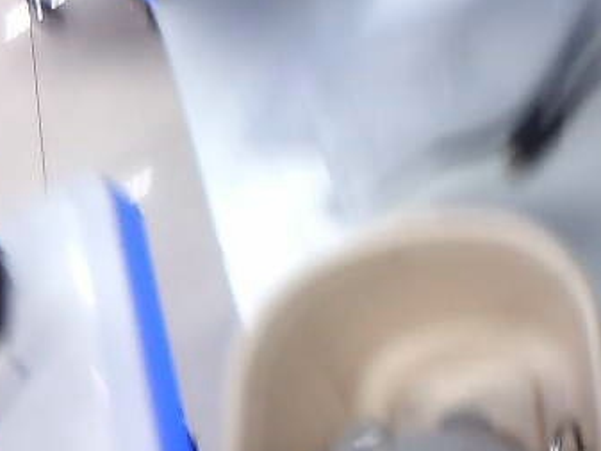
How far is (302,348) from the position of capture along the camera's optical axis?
0.266 meters

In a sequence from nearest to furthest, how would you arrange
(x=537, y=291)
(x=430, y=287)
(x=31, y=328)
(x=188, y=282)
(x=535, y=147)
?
(x=537, y=291) → (x=430, y=287) → (x=535, y=147) → (x=31, y=328) → (x=188, y=282)

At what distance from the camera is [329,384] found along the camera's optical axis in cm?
27.6

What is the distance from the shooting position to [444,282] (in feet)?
0.824

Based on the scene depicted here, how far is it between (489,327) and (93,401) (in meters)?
0.170

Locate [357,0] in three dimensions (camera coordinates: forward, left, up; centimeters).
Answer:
(31.3, -2.2, 8.8)

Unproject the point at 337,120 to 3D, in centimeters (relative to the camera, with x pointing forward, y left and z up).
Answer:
(29.5, -1.3, 3.8)

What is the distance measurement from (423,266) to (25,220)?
238mm

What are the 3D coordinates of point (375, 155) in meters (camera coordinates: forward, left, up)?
(0.293, -0.027, 0.025)

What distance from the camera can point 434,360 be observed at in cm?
27.4

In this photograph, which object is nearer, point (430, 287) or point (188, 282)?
point (430, 287)

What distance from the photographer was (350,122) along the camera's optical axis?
0.294 metres

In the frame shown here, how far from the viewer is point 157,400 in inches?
13.41

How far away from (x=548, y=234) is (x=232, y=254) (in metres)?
0.134

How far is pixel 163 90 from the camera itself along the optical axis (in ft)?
5.221

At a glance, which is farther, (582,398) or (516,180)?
(516,180)

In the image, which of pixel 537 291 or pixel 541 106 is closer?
pixel 537 291

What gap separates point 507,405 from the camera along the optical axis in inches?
10.11

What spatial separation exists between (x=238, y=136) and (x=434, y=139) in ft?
0.361

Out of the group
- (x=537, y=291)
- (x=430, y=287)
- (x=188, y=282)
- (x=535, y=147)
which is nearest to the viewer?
(x=537, y=291)

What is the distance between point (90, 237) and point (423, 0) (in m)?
0.192

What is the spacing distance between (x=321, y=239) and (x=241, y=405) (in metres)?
0.087

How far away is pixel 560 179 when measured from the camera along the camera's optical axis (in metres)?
0.273
